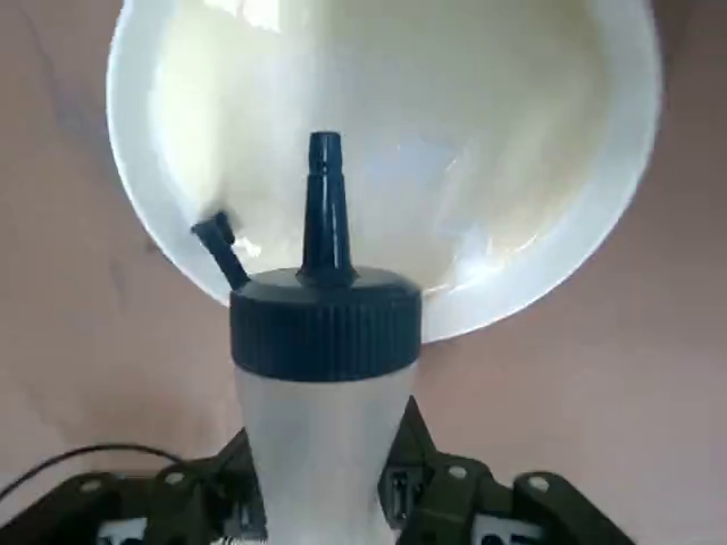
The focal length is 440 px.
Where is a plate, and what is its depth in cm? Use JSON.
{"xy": [510, 172], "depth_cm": 17.0}
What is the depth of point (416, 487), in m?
0.110
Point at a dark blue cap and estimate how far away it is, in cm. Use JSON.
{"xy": [326, 325], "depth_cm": 9.1}
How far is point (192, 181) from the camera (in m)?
0.173
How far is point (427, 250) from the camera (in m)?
0.199
